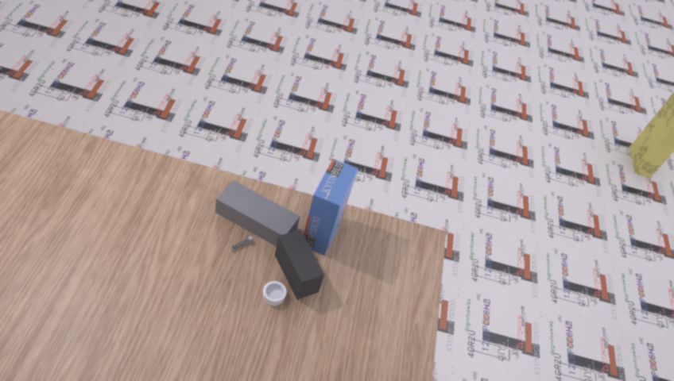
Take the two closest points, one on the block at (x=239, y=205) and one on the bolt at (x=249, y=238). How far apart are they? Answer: approx. 10 mm
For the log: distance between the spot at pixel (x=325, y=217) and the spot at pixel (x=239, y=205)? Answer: approx. 138 mm
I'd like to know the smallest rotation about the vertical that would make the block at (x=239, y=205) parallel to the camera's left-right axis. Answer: approx. 28°
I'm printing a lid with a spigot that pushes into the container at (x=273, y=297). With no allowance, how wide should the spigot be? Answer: approx. 25 mm
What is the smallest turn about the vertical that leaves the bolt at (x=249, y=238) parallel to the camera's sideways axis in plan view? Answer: approx. 38°
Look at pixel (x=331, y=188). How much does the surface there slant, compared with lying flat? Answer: approx. 0°
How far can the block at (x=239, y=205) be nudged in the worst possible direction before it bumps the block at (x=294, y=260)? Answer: approx. 5 mm
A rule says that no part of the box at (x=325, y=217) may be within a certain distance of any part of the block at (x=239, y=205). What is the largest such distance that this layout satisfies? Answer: approx. 17 mm
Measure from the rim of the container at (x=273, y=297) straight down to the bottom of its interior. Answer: approx. 10 mm
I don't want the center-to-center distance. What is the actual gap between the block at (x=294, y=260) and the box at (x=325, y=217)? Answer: approx. 9 mm
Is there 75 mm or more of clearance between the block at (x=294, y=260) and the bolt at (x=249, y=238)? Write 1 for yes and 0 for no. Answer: 0
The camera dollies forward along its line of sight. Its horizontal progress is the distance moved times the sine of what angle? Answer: approx. 41°
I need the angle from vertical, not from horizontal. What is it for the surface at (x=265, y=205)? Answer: approx. 90°
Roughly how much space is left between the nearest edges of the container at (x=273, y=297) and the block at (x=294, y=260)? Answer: approx. 12 mm
